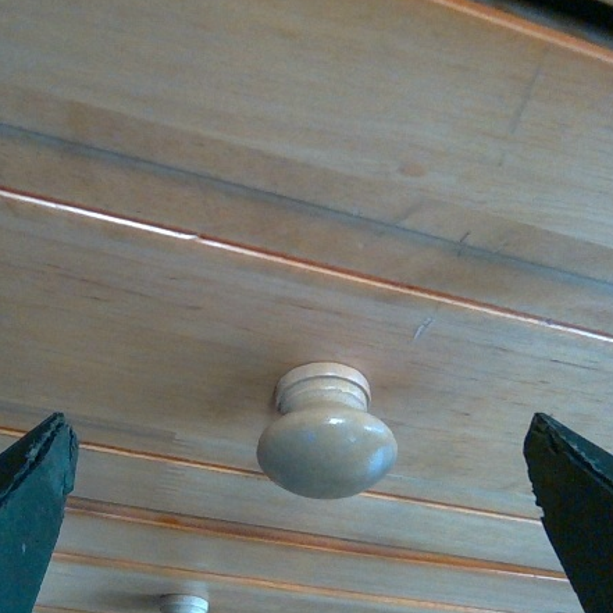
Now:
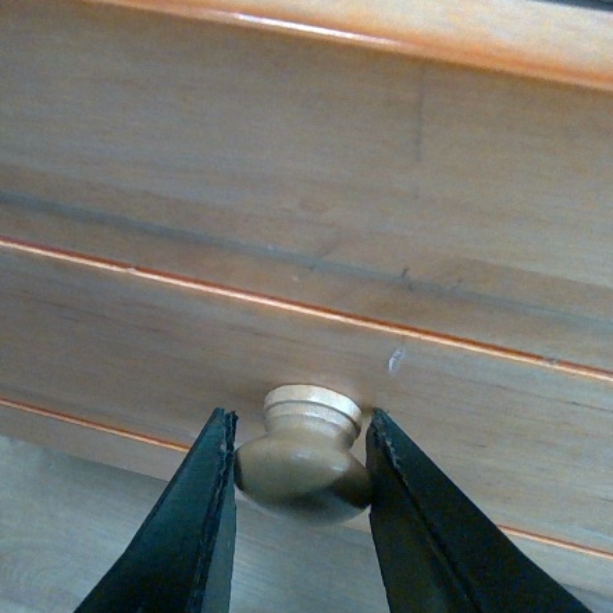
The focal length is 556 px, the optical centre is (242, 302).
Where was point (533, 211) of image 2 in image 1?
moved
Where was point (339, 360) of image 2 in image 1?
moved
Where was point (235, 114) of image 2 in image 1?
moved
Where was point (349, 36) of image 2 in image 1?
moved
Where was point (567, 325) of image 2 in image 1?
moved
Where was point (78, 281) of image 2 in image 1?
moved
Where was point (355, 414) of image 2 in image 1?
moved
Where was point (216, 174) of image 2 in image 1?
moved
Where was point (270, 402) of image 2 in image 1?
moved
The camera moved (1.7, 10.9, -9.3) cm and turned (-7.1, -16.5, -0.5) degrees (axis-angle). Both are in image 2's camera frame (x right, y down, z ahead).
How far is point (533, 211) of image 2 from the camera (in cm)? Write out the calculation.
Match in image 1: it moved, so can't triangulate
Depth by eye ~ 5.9 cm
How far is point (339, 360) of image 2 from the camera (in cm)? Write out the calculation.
Match in image 1: it moved, so can't triangulate
Depth by eye ~ 9.0 cm
